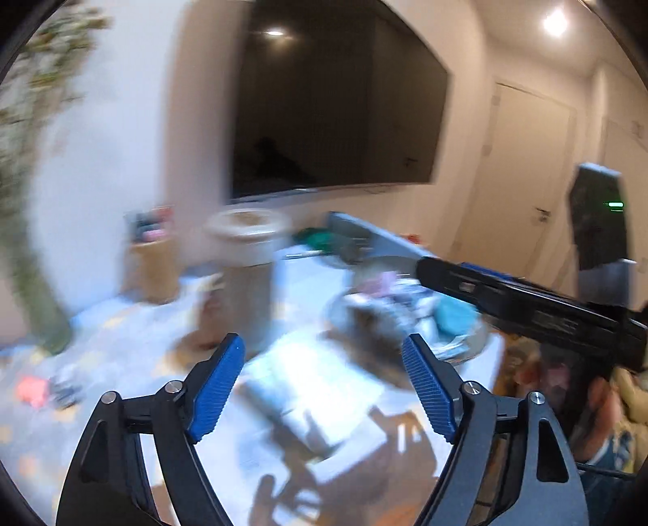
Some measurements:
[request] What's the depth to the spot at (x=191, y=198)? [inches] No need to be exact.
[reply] 16 in
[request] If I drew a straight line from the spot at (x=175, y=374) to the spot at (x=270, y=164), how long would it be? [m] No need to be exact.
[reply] 0.36 m
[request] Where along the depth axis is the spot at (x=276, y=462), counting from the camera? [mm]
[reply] 205 mm
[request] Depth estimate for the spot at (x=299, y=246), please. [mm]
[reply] 636 mm
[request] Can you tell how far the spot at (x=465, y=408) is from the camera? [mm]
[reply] 62 mm
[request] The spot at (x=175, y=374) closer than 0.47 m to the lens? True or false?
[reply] true
